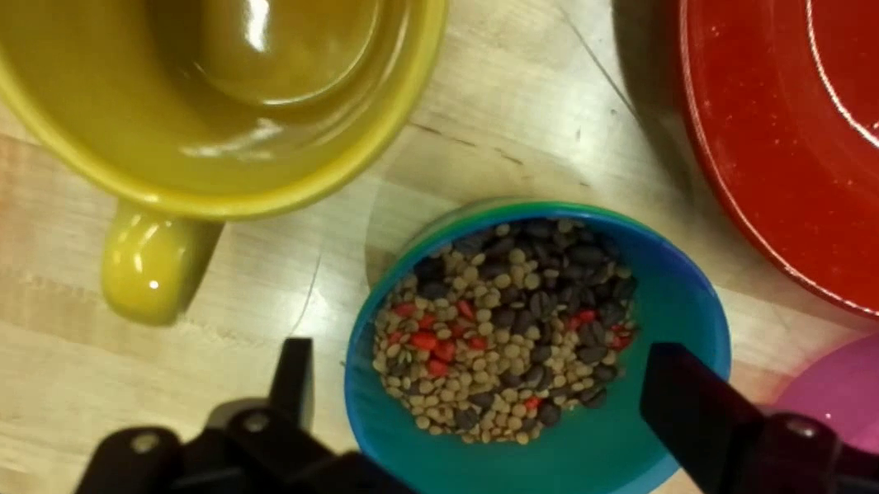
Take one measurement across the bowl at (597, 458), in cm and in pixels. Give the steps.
Real size ≈ 12.0 cm
Edges: (346, 358), (730, 344)
Size in pixels = √((730 - 346)² + (358 - 344)²) = 384 px
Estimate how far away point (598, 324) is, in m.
0.218
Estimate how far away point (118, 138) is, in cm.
13.1
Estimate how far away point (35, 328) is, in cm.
25.0
